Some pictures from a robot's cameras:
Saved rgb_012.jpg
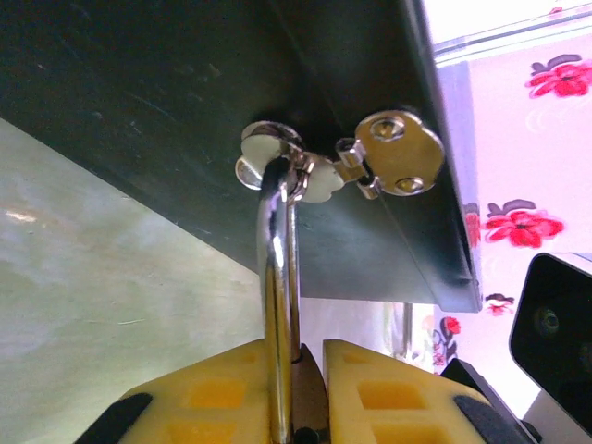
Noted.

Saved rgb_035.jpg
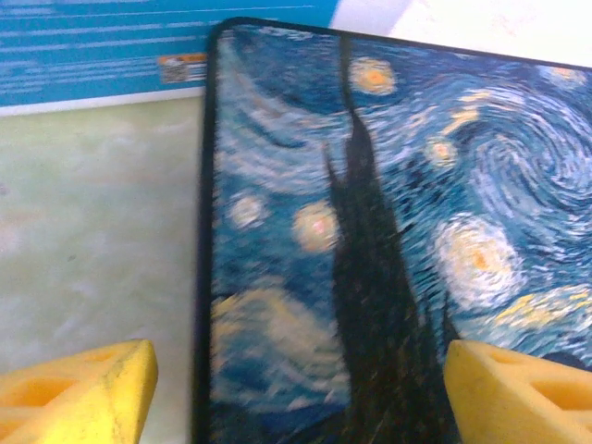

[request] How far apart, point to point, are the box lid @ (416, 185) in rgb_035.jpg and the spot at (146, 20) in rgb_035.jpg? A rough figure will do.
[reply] 5 inches
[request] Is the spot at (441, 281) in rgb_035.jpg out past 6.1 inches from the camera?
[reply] nope
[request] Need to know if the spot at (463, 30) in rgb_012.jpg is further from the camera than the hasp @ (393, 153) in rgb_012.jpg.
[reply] yep
